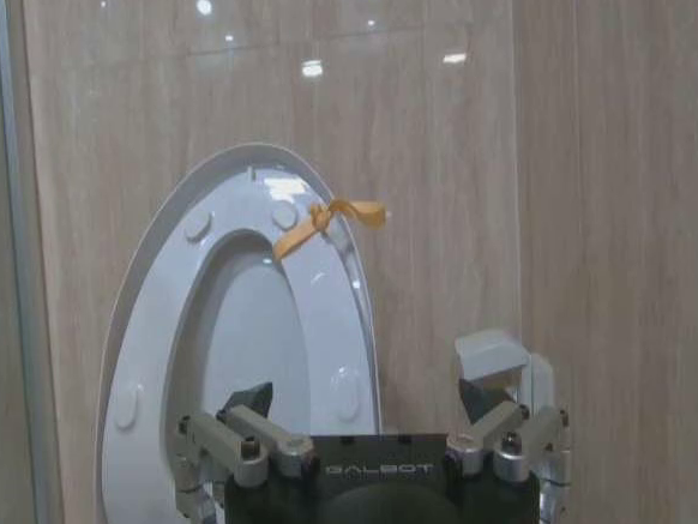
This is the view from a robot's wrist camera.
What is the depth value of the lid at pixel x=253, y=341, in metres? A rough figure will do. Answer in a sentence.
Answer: From the viewpoint of this photo, the lid at pixel x=253, y=341 is 0.57 m away.
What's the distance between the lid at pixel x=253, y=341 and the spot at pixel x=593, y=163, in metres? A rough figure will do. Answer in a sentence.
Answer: The lid at pixel x=253, y=341 and the spot at pixel x=593, y=163 sit about 0.50 m from each other.
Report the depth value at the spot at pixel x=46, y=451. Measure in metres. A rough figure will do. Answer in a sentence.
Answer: The camera is separated from the spot at pixel x=46, y=451 by 0.84 m.
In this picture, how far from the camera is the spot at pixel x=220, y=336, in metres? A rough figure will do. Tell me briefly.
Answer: The spot at pixel x=220, y=336 sits 0.58 m from the camera.
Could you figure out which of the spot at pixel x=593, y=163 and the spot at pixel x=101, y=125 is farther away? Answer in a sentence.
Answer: Between the spot at pixel x=593, y=163 and the spot at pixel x=101, y=125, the greater distance from the camera belongs to the spot at pixel x=101, y=125.
